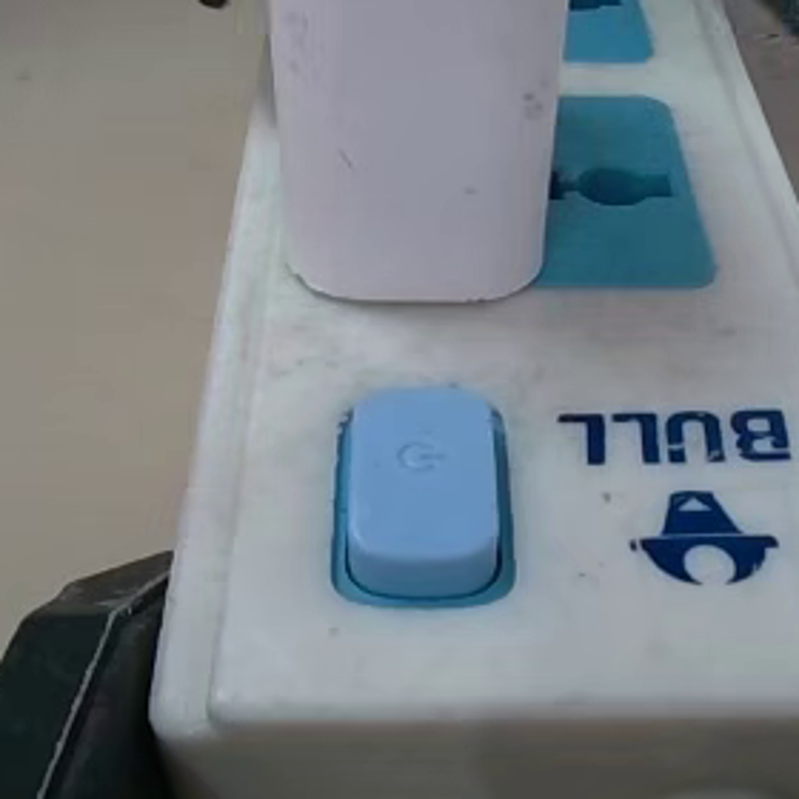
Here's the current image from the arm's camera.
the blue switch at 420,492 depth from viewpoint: 0.077 metres
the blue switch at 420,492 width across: 0.012 metres
